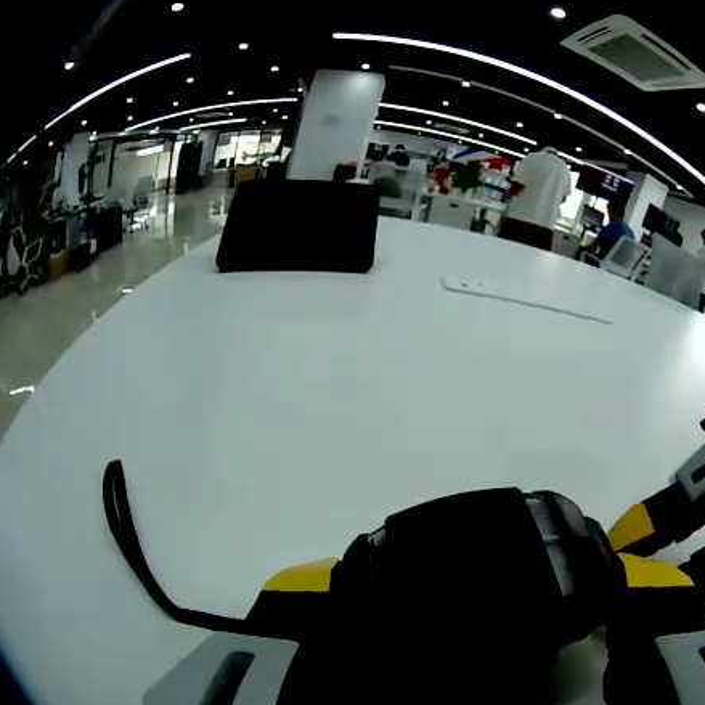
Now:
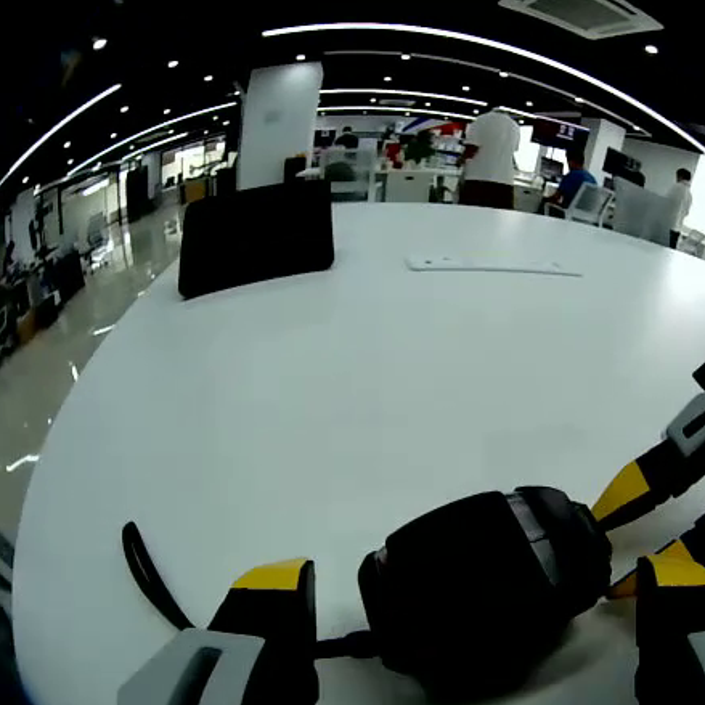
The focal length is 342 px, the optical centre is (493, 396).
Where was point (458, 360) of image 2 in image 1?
[480, 381]
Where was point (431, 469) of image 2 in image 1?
[437, 480]
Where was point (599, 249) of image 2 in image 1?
[630, 301]
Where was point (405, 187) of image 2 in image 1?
[448, 213]
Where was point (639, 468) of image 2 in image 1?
[646, 509]
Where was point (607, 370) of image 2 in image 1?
[625, 415]
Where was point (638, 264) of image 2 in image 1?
[665, 320]
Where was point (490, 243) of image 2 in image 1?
[525, 278]
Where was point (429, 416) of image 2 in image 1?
[444, 429]
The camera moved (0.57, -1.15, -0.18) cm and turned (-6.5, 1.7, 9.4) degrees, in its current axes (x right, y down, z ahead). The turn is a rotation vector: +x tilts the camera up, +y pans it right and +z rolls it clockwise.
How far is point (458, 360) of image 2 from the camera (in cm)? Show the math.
In image 1: (480, 381)
Lens distortion: small
With the camera's turn undone = (480, 381) rotated by (6.5, -1.7, -9.4) degrees = (464, 345)
Disparity in y = 345 - 360 = -15 px
Pixels from centre = 345 - 396 = -51 px
Depth = (focal length * move down - pixels from centre * move ahead) / disparity = (342 * (-1.15) - (-51) * (-0.18)) / (-15) = (-393.3 - 9.18) / (-15) = -402.48 / (-15) = 26.8 cm
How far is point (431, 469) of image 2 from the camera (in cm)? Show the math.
In image 1: (437, 480)
Lens distortion: small
With the camera's turn undone = (437, 480) rotated by (6.5, -1.7, -9.4) degrees = (439, 449)
Disparity in y = 449 - 469 = -20 px
Pixels from centre = 449 - 396 = 53 px
Depth = (focal length * move down - pixels from centre * move ahead) / disparity = (342 * (-1.15) - 53 * (-0.18)) / (-20) = (-393.3 - (-9.54)) / (-20) = -383.76 / (-20) = 19.2 cm
